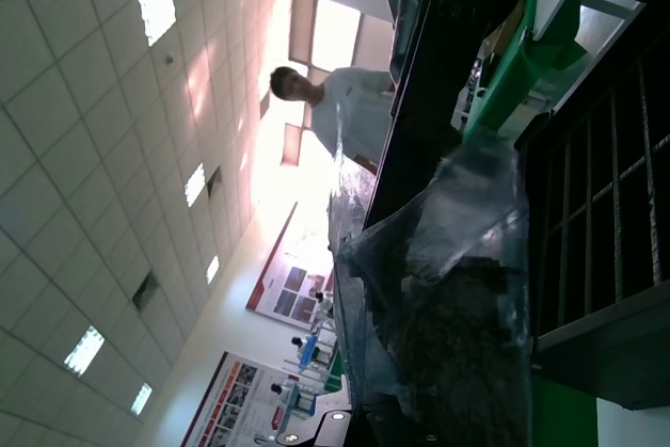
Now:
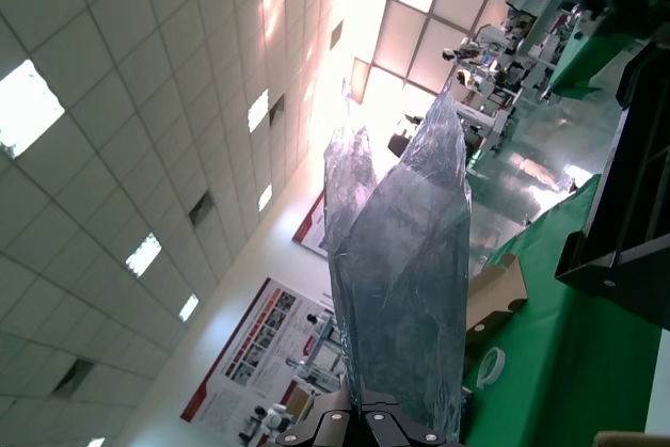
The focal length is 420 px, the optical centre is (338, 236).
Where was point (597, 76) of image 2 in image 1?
[503, 127]
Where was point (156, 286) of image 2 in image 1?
[102, 382]
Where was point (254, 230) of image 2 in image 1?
[205, 305]
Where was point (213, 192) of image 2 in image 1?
[157, 272]
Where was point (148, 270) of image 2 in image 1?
[92, 366]
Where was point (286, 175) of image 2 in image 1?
[231, 243]
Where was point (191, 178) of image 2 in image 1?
[131, 262]
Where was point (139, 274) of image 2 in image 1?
[81, 373]
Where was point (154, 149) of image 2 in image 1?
[87, 238]
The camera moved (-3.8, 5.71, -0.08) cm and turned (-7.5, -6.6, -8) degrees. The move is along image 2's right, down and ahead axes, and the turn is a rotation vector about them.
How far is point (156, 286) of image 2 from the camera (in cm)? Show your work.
Same point in image 1: (102, 382)
Lens distortion: small
Corrected for the turn = (102, 382) rotated by (7.5, 6.6, 8) degrees = (155, 289)
Shift in y = 289 - 286 = 3 px, too small to triangulate
Estimated depth: about 617.9 cm
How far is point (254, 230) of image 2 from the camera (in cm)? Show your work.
Same point in image 1: (205, 305)
Lens distortion: small
Corrected for the turn = (205, 305) rotated by (7.5, 6.6, 8) degrees = (253, 233)
Shift in y = 233 - 230 = 3 px, too small to triangulate
Estimated depth: about 895.6 cm
